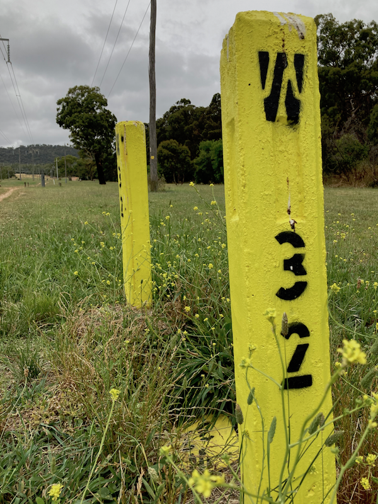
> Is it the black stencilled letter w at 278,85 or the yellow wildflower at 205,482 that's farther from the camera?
black stencilled letter w
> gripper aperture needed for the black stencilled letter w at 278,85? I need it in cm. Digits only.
4.4
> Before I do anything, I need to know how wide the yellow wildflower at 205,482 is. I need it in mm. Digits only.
24
